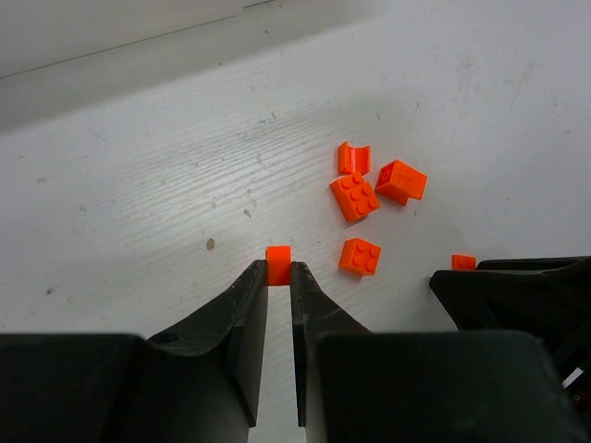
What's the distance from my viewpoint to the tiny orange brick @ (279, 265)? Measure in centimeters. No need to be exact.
15 centimeters.
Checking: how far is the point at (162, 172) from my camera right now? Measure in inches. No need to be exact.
7 inches.
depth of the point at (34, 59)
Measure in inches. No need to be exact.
6 inches.
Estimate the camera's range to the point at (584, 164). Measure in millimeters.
290 millimeters.
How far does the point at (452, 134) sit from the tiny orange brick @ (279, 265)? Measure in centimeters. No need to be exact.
17 centimeters.
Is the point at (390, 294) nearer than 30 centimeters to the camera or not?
Yes.
